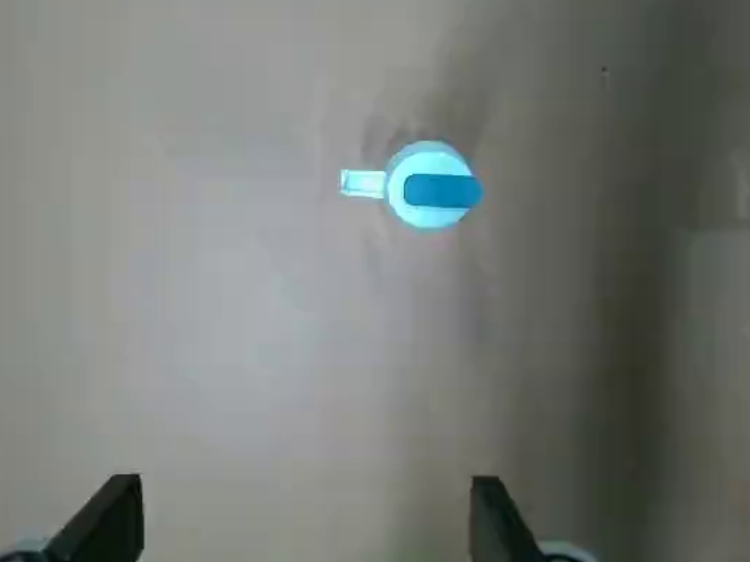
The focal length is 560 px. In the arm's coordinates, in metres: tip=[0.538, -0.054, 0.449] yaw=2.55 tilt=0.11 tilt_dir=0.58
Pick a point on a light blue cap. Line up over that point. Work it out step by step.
Light blue cap: at (428, 184)
Where the gripper would land: (358, 253)
Gap right in the image ≈ 0.054 m
Gap up in the image ≈ 0.076 m
Image right, in the arm's axes = (cos(yaw), sin(yaw)) = (cos(2.55), sin(2.55)) = (-0.830, 0.558)
Image up, in the arm's axes = (-sin(yaw), cos(yaw)) = (-0.558, -0.830)
Move = gap right × image right + gap up × image up = 0.054 × (-0.830, 0.558) + 0.076 × (-0.558, -0.830) = (-0.087, -0.033) m
New position = tip + move = (0.538, -0.054) + (-0.087, -0.033) = (0.451, -0.087) m
Length of the move = √((-0.087)² + (-0.033)²) = 0.093 m
Lined up already (within 0.02 m)? 0.093 ≥ 0.02, so no
